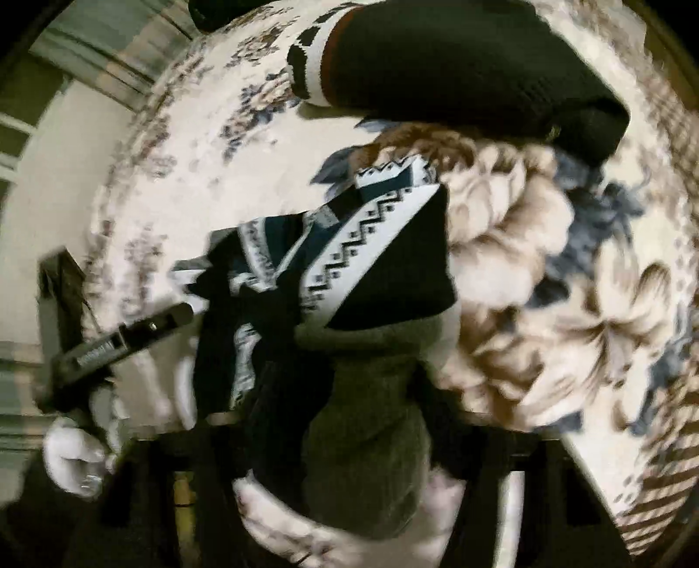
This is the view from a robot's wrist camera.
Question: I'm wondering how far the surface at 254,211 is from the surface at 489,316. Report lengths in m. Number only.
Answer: 0.264

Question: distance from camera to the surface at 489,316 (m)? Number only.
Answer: 0.175

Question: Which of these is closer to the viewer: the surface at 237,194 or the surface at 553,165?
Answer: surface at 553,165

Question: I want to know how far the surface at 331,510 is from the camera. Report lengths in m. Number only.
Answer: 0.077

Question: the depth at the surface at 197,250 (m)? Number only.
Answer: 0.328

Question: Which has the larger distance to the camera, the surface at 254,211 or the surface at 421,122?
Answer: surface at 254,211

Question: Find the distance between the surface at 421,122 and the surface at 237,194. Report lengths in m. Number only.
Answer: 0.236

